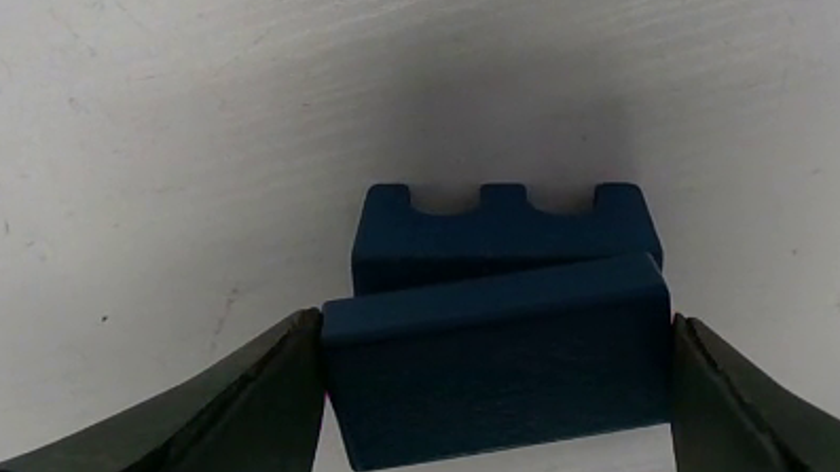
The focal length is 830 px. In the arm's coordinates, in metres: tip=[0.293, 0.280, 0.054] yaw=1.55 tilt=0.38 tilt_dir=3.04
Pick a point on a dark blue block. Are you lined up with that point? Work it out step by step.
Dark blue block: pixel (546, 354)
Where the gripper would land: (500, 337)
Offset right in the picture ~ 0.008 m
Offset up in the picture ~ 0.001 m
Picture right, in the arm's axes = (cos(yaw), sin(yaw)) = (cos(1.55), sin(1.55)) = (0.021, 1.000)
Picture up, in the arm's axes = (-sin(yaw), cos(yaw)) = (-1.000, 0.021)
Move = offset right * picture right + offset up * picture up = 0.008 * (0.021, 1.000) + 0.001 * (-1.000, 0.021) = (-0.001, 0.008) m
Goal = tip + move = (0.293, 0.280) + (-0.001, 0.008) = (0.292, 0.288) m
Length of the move = sqrt((-0.001)**2 + 0.008**2) = 0.008 m
Lined up (within 0.02 m)? 0.008 < 0.02, so yes
